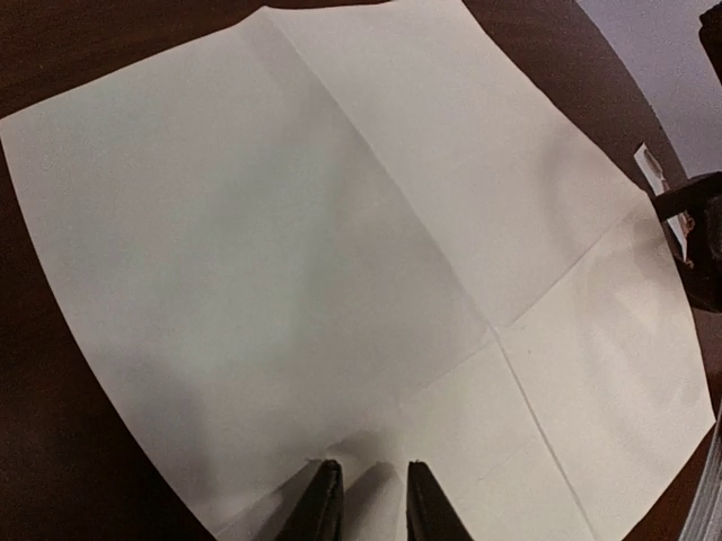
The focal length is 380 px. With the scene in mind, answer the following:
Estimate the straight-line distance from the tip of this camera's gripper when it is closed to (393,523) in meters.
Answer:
0.023

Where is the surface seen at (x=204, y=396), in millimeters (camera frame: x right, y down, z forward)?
(-42, 29, 87)

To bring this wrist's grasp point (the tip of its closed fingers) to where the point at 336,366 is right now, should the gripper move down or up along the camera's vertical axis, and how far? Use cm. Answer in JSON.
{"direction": "up", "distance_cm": 2.9}

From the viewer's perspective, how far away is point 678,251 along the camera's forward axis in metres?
0.273

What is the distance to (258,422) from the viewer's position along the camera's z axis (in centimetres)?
9.1

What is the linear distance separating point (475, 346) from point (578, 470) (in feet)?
0.265

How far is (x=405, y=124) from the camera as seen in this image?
0.466ft

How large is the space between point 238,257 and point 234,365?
29 mm

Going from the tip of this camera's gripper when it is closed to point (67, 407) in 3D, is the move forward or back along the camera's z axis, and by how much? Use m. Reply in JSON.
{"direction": "back", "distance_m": 0.023}

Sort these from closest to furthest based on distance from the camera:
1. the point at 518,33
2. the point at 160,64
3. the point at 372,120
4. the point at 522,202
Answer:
the point at 160,64, the point at 372,120, the point at 522,202, the point at 518,33

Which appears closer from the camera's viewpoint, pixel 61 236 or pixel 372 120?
pixel 61 236

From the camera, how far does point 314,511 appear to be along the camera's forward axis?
67 mm

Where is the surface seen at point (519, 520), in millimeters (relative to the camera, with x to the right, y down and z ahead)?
(56, 90, 117)

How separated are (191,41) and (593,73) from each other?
35.7 cm

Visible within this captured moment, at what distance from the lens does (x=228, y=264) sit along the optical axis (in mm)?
98

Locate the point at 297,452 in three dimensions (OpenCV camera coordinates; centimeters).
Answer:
(-2.0, 4.6, 9.4)

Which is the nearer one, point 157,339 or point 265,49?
point 157,339

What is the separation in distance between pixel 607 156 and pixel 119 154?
298mm

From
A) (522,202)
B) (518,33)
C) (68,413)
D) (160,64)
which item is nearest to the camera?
(68,413)

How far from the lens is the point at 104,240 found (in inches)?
3.31

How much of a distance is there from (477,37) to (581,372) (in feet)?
0.647

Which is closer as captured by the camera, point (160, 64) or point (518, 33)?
point (160, 64)

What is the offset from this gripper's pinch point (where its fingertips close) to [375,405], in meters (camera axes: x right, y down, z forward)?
(0.000, -0.017, 0.014)

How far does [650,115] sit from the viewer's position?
366 mm

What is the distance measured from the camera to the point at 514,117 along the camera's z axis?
181mm

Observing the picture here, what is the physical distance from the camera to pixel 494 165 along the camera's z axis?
161 millimetres

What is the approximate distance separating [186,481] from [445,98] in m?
0.175
